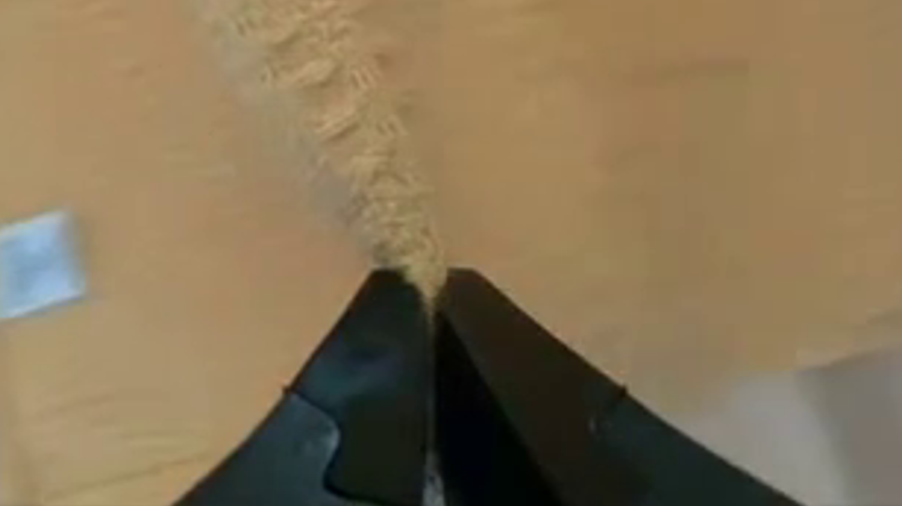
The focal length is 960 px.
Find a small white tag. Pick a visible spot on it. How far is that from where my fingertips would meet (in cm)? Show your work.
Where the fingertips would meet: at (433, 311), depth ~ 10.9 cm
Small white tag: at (33, 263), depth ~ 26.9 cm
Ahead = object depth - fingertip depth = 26.9 - 10.9 = 16.0 cm
Right of the fingertips ~ -9.7 cm
Down from the fingertips ~ 1.4 cm
Distance = sqrt(ahead**2 + right**2 + down**2) = sqrt(16.0**2 + (-9.7)**2 + 1.4**2) = 18.8 cm
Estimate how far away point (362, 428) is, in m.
0.066
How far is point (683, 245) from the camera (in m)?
0.232
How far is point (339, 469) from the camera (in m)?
0.061
